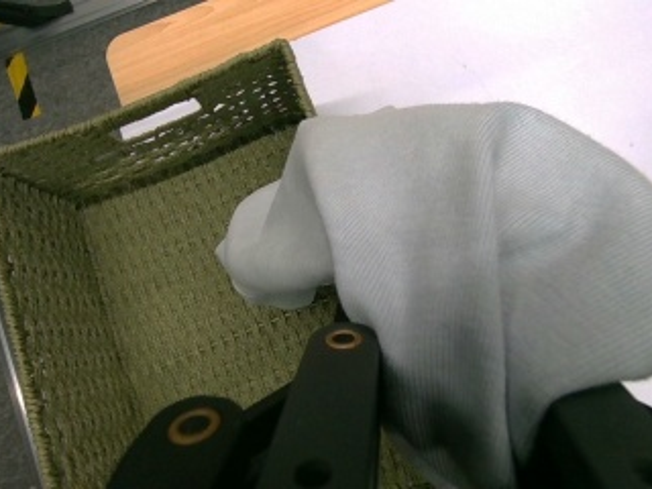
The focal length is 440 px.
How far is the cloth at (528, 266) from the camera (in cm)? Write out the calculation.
True size: about 6.5 cm
Edge pixels: (400, 444), (610, 154)
Apparent size = sqrt((610 - 400)^2 + (444 - 154)^2) = 358 px
Distance = focal length * true size / apparent size = 440 * 6.5 / 358 = 8.0 cm
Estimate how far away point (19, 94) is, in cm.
113.1
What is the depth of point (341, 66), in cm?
45.0
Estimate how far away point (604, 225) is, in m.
0.075
